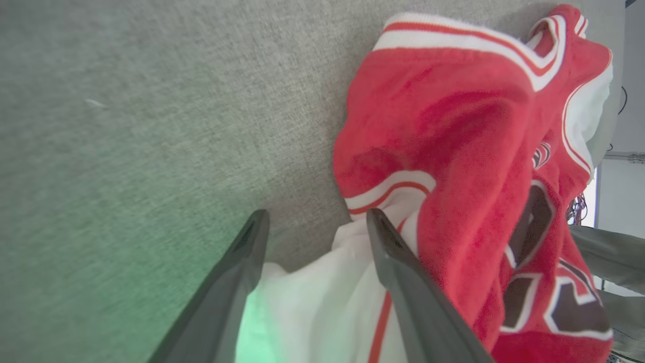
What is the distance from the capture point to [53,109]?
76 millimetres

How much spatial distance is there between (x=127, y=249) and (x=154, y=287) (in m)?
0.02

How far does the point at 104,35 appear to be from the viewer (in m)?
0.08

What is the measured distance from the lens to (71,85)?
0.08 metres

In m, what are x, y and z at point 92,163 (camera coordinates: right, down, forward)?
(-0.078, -0.004, 0.083)

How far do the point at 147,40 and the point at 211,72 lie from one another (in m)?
0.02

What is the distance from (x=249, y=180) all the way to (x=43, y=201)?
69 millimetres

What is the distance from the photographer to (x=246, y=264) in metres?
0.07

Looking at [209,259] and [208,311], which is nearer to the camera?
[208,311]

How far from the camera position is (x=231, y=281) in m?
0.07

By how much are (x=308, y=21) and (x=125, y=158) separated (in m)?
0.09

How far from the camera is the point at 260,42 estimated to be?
100 mm

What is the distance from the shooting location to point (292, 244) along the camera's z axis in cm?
12.0

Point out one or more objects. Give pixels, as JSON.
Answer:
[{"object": "white sleeve", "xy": [312, 302]}]

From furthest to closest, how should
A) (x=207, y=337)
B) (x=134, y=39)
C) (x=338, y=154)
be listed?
1. (x=338, y=154)
2. (x=134, y=39)
3. (x=207, y=337)

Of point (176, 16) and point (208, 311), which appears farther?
point (176, 16)

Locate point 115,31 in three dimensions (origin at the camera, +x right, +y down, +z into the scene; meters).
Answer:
(-0.069, -0.049, 0.081)

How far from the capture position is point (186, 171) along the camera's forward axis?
0.10m
